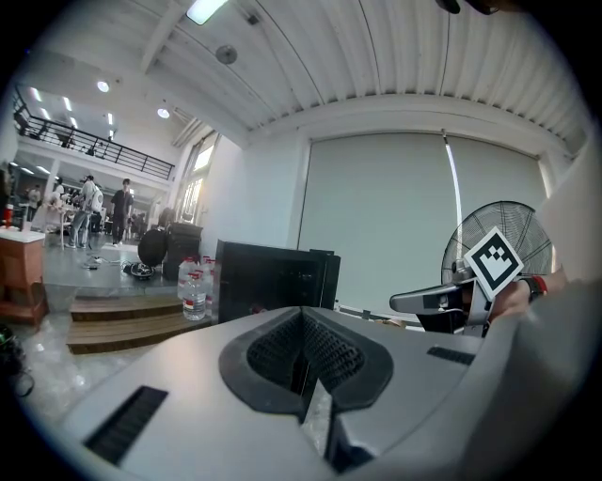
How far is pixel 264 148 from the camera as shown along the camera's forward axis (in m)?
2.207

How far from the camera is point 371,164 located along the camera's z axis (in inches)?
64.16

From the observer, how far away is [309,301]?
1.916 feet

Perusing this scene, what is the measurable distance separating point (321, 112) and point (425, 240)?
222.6 centimetres

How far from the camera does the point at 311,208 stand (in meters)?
1.928

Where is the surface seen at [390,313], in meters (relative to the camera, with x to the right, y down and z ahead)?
(0.995, 0.831, 1.330)

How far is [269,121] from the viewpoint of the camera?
210.0cm

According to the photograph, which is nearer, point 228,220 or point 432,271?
point 432,271

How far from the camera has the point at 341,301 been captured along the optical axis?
1597 millimetres

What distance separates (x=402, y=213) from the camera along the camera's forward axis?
55.73 inches

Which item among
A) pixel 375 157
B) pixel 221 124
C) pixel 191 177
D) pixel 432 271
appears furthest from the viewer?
pixel 191 177

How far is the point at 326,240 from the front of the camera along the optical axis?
177.6 cm

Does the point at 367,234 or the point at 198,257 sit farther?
the point at 198,257

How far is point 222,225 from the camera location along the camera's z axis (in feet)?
7.983

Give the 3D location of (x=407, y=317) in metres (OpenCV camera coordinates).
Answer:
(1.142, 0.842, 1.208)

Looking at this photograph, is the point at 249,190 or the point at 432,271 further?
the point at 249,190

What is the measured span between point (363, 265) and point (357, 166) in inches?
50.54

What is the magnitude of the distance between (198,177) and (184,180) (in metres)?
1.707

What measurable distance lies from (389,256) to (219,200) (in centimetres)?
306.1

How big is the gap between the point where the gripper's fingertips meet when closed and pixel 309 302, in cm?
52.2

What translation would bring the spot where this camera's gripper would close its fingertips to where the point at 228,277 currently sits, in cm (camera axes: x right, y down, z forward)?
(-23.0, 6.3, 28.4)

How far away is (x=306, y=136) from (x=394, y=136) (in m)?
1.322

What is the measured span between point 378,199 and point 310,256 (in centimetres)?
142.8

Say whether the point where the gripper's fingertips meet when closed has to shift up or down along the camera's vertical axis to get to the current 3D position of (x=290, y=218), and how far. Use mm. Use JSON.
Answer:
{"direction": "up", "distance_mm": 315}

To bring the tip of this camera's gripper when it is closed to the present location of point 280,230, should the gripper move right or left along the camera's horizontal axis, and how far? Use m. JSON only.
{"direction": "left", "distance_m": 0.275}

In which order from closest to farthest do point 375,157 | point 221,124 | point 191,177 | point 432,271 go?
point 432,271 → point 375,157 → point 221,124 → point 191,177

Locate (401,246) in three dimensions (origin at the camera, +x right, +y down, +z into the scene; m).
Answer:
(1.102, 0.082, 1.389)
